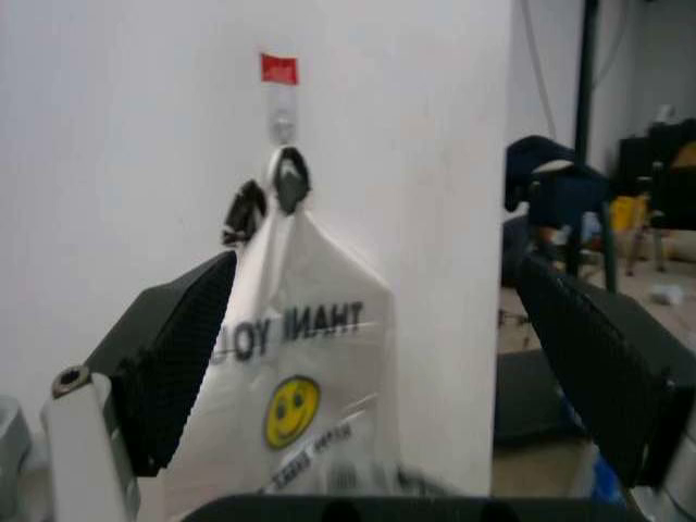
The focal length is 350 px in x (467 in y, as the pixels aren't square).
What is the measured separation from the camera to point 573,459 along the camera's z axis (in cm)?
100.1

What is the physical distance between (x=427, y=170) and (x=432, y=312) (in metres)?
0.194

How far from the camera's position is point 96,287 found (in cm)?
35.5

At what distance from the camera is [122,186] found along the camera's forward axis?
362 mm

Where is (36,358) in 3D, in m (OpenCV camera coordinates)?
(-0.297, 0.068, 0.331)

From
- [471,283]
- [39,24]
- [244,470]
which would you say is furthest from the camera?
[471,283]

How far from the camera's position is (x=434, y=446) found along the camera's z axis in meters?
0.685

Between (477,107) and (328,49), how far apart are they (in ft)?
1.127

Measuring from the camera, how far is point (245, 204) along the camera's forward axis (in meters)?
0.438

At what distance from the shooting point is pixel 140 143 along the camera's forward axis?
36.9 cm

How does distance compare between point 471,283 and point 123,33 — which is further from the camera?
point 471,283

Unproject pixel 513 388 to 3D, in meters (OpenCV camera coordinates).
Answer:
(0.571, 0.328, 1.223)

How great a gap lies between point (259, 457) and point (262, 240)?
192 mm

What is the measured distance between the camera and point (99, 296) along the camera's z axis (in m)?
0.357

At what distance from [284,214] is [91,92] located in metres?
0.214

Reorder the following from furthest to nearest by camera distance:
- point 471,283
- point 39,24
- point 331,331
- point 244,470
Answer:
1. point 471,283
2. point 331,331
3. point 244,470
4. point 39,24

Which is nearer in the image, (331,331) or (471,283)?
(331,331)

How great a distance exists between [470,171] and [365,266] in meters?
0.300

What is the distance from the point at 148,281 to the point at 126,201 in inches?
2.61

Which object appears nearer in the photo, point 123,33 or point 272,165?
point 123,33

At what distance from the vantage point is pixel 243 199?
436 mm

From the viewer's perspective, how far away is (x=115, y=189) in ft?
1.180

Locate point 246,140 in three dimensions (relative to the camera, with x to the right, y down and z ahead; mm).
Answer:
(-126, -112, 434)
